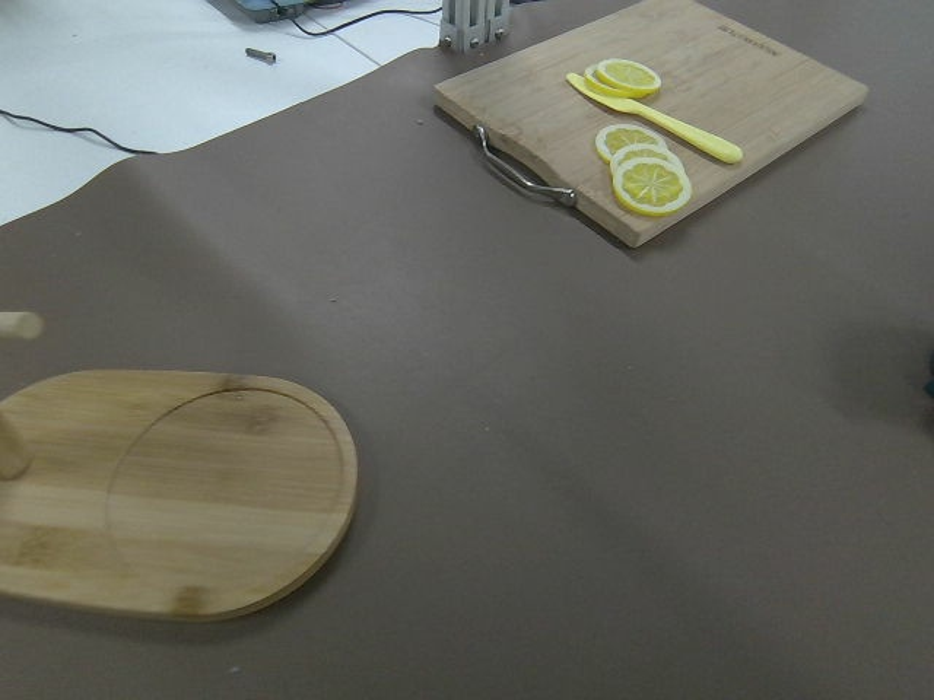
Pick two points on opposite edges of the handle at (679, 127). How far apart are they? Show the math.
True span ≈ 9.8 cm
Opposite edges: (636, 106), (740, 158)
Span in pixels = sqrt((740 - 636)^2 + (158 - 106)^2) = 116 px
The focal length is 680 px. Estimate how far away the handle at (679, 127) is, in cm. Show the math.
Distance from the camera = focal length * true span / span in pixels = 680 * 9.8 / 116 = 57.4 cm
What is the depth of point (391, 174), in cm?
53.8
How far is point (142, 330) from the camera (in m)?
0.430
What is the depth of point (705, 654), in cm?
32.1
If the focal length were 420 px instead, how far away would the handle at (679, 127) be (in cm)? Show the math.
Distance from the camera = focal length * true span / span in pixels = 420 * 9.8 / 116 = 35.5 cm
